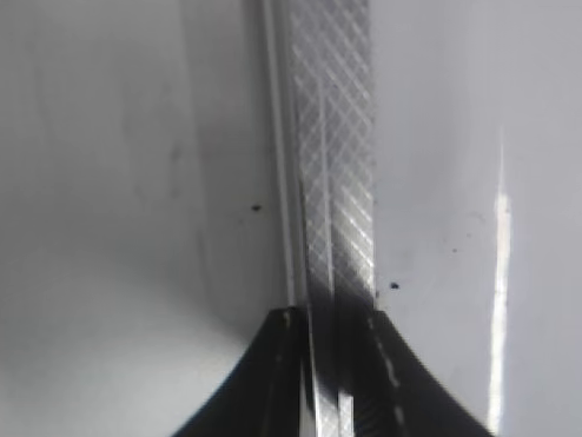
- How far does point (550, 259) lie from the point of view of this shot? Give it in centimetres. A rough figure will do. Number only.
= 14
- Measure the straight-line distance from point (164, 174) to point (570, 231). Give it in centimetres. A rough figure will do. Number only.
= 10
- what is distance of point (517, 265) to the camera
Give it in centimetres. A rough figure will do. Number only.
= 14
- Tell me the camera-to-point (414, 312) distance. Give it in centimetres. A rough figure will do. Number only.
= 13
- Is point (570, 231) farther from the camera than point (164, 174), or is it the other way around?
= point (570, 231)
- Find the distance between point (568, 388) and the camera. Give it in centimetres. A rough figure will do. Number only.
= 16
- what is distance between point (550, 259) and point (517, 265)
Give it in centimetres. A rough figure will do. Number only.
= 1
